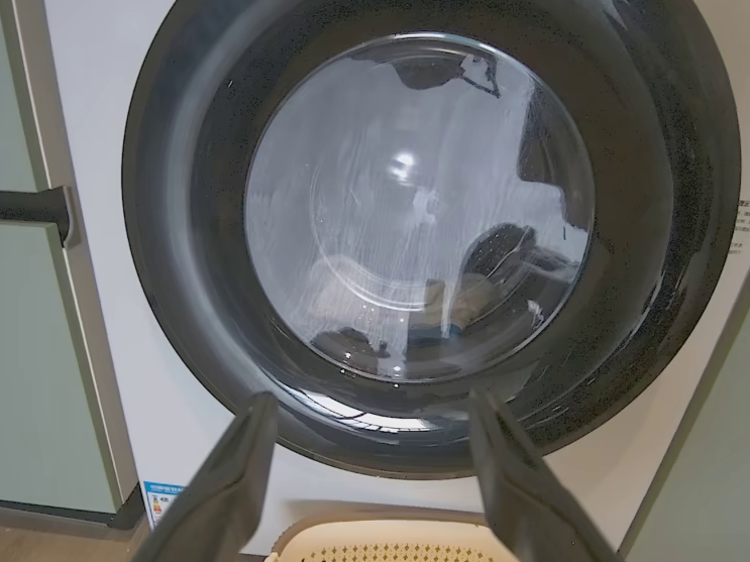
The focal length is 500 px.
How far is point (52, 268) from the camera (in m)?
0.477
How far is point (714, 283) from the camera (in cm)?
37.8
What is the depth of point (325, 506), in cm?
61.1
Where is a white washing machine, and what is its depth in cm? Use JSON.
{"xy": [439, 170], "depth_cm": 40.9}
